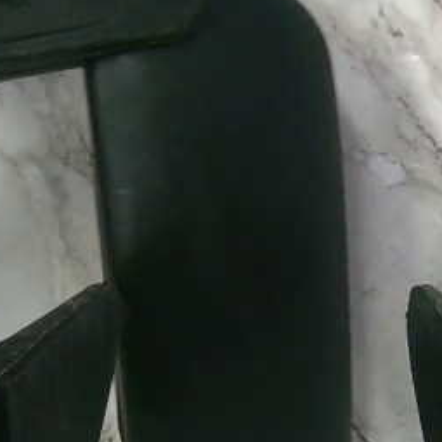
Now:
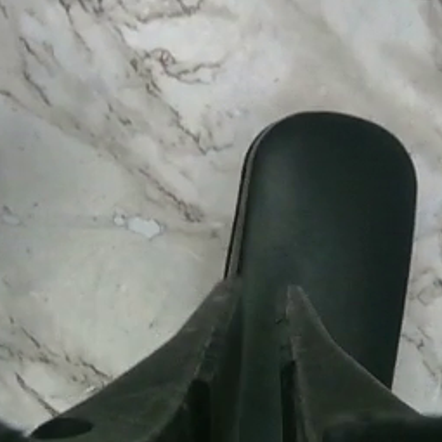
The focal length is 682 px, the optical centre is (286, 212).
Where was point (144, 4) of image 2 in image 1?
out of view
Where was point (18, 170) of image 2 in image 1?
hidden
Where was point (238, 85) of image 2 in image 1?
out of view
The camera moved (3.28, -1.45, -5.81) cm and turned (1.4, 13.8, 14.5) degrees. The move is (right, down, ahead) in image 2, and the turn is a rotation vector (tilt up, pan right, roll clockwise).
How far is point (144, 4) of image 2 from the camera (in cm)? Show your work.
Same point in image 1: out of view, so can't triangulate
Estimated depth ≈ 26.8 cm
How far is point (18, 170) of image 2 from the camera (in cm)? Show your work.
Same point in image 1: hidden, so can't triangulate
Estimated depth ≈ 27.0 cm
